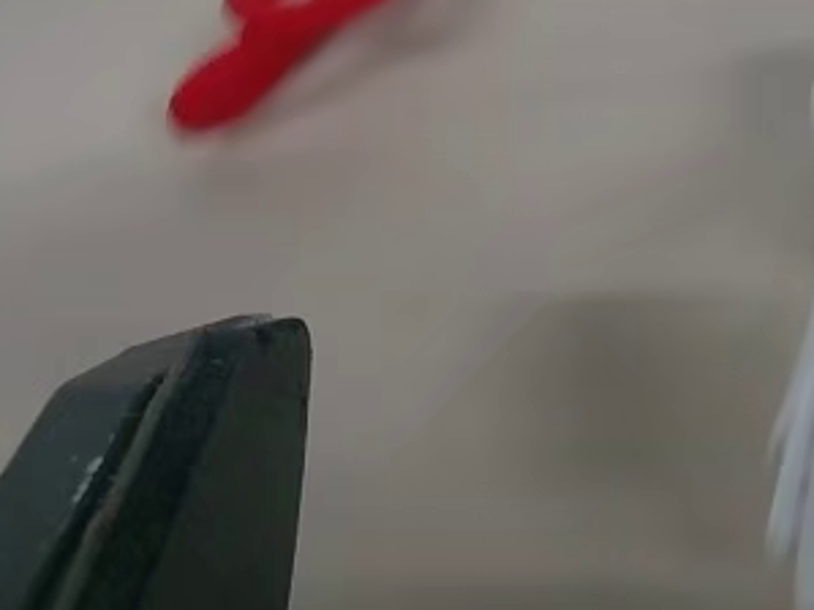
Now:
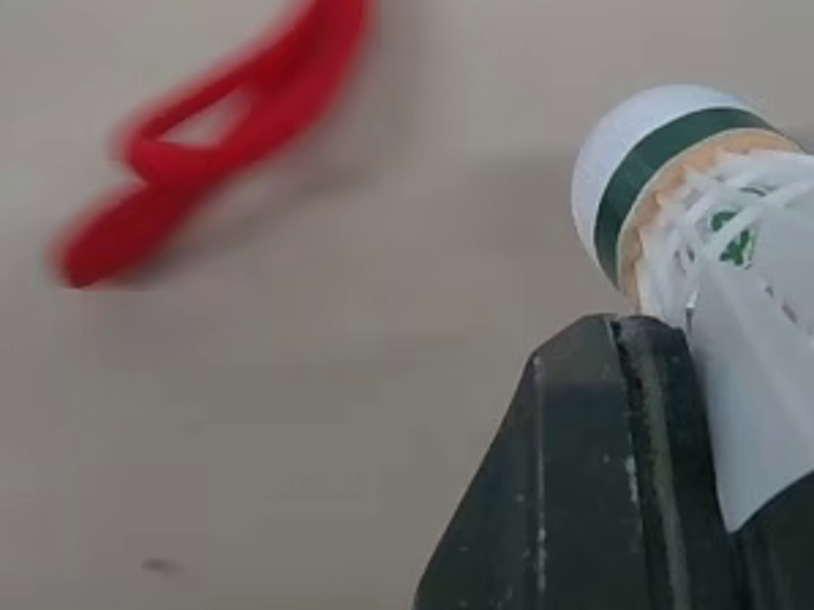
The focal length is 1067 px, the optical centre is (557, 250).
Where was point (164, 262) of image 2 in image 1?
[265, 116]
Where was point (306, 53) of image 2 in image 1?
out of view
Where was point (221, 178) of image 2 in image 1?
[321, 34]
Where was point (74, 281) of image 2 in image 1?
[191, 127]
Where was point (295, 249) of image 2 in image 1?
[384, 102]
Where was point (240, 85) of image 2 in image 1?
out of view
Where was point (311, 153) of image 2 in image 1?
[396, 20]
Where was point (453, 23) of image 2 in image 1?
out of view
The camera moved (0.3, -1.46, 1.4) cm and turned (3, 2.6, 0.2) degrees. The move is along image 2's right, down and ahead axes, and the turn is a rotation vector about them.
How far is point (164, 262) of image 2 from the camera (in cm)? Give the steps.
Match in image 1: (265, 116)
Lens distortion: small
Without the rotation = (265, 116) rotated by (-3, -2.6, -0.2) degrees = (214, 172)
Parallax in y = 172 - 262 = -90 px
Pixels from centre = 172 - 250 = -78 px
Depth = (focal length * move down - pixels from centre * move ahead) / parallax = (1067 * (-1.46) - (-78) * 1.4) / (-90) = (-1557.82 - (-109.2)) / (-90) = -1448.62 / (-90) = 16.1 cm
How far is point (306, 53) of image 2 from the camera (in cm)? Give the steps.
Match in image 1: out of view, so can't triangulate
Depth: about 17.4 cm
